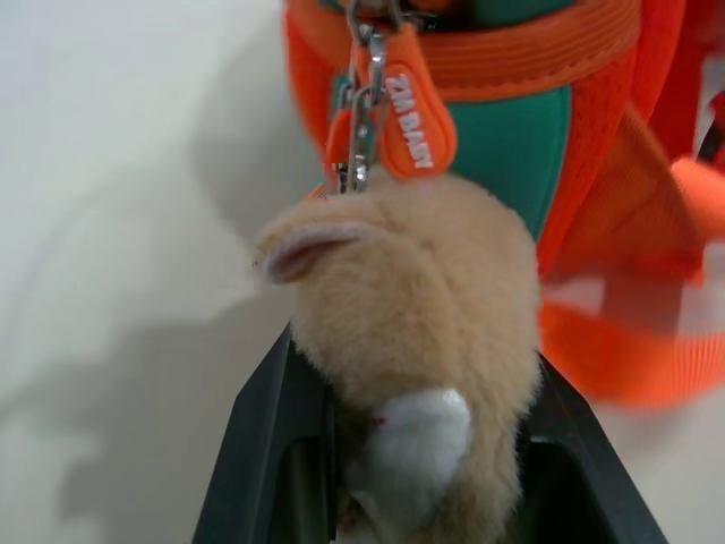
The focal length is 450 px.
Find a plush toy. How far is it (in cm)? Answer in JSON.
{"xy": [420, 350], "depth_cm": 5.8}
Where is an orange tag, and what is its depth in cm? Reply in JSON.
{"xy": [412, 120], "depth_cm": 7.2}
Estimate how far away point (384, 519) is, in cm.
6.3
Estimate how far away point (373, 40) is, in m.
0.07
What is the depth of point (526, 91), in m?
0.08
